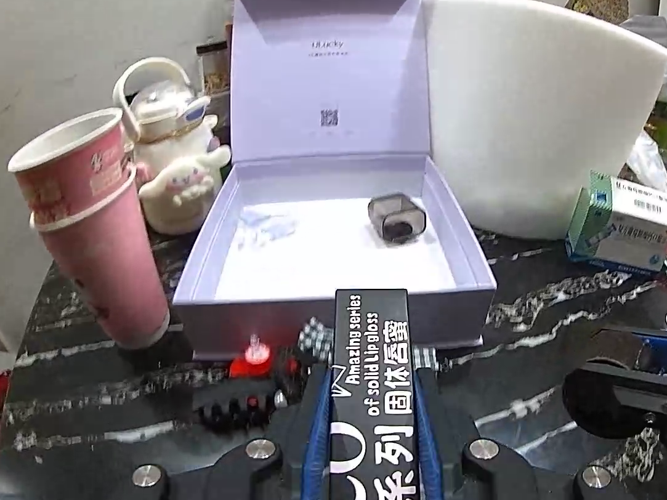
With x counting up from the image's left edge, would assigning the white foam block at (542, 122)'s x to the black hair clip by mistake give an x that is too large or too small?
too large
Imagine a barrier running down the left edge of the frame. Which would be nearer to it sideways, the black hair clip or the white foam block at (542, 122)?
the black hair clip
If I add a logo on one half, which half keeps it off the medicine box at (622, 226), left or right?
left
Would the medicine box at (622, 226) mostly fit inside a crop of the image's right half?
yes
